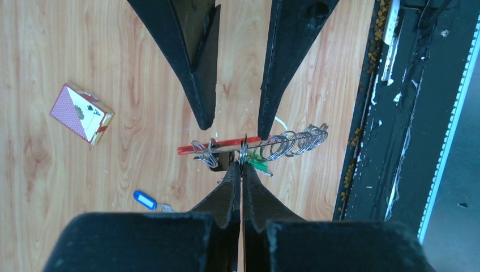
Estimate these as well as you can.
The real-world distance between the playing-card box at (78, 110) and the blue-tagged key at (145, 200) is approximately 0.192 m.
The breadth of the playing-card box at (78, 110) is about 0.094 m.
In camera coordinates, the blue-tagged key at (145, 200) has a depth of 0.436 m.
